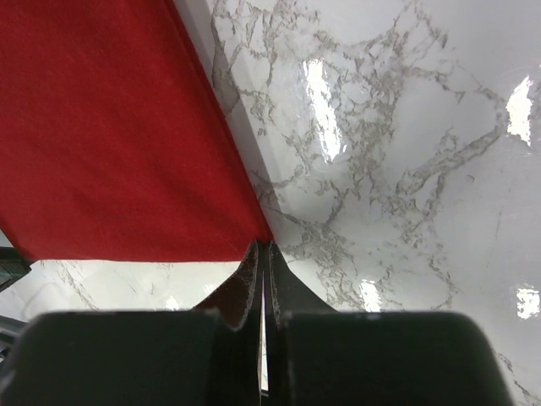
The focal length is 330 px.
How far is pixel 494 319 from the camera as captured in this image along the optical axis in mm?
120

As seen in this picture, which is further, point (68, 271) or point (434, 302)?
point (68, 271)

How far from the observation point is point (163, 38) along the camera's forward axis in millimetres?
121

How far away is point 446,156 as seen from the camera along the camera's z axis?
103mm

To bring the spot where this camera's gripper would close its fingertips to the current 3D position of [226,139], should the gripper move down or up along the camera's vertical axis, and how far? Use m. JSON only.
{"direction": "up", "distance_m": 0.047}

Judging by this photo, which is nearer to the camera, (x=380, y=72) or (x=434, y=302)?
(x=380, y=72)

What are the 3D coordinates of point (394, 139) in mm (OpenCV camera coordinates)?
(41, -21, 108)

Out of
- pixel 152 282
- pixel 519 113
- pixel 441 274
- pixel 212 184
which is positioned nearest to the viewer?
pixel 519 113

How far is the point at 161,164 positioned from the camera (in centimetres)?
15.0

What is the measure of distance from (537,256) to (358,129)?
2.74 inches

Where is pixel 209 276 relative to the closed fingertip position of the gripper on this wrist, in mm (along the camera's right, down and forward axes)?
(-32, 21, 41)

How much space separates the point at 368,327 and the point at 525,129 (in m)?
0.090

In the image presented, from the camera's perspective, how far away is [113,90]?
0.141 m

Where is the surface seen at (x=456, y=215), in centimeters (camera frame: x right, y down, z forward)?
(6.3, 0.4, 11.0)

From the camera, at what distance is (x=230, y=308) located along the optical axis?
0.078 metres

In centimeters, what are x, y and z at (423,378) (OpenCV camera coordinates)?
(1.4, 1.6, 3.0)

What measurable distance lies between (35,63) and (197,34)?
8.5cm

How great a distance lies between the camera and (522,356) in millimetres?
122

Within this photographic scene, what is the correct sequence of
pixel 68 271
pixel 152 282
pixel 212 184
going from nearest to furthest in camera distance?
pixel 212 184, pixel 152 282, pixel 68 271

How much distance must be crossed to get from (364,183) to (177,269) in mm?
131

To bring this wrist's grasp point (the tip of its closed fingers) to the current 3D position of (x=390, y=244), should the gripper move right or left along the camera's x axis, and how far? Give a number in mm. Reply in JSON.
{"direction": "right", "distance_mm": 48}

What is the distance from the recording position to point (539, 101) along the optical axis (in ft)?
0.285

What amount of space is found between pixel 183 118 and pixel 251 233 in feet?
0.186

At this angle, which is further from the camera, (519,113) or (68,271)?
(68,271)

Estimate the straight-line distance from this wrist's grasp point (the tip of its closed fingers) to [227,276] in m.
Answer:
0.043

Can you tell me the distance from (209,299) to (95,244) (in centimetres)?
15.7

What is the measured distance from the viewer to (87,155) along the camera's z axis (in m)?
0.171
